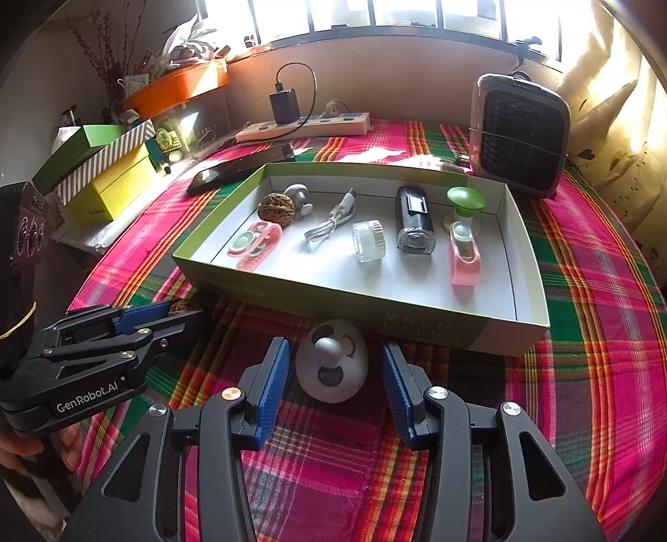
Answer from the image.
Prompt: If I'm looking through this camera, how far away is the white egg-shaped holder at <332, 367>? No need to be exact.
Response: The estimated depth of the white egg-shaped holder at <332, 367> from the camera is 12 cm.

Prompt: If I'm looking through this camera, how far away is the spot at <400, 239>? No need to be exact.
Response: The estimated depth of the spot at <400, 239> from the camera is 17 cm.

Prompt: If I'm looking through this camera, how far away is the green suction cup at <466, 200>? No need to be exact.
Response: The estimated depth of the green suction cup at <466, 200> from the camera is 17 cm.

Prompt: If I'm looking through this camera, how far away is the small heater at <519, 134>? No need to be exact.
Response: The estimated depth of the small heater at <519, 134> from the camera is 18 cm.

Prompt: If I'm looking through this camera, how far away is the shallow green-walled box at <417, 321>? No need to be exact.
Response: The estimated depth of the shallow green-walled box at <417, 321> from the camera is 12 cm.

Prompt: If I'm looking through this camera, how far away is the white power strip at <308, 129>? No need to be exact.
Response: The estimated depth of the white power strip at <308, 129> from the camera is 39 cm.

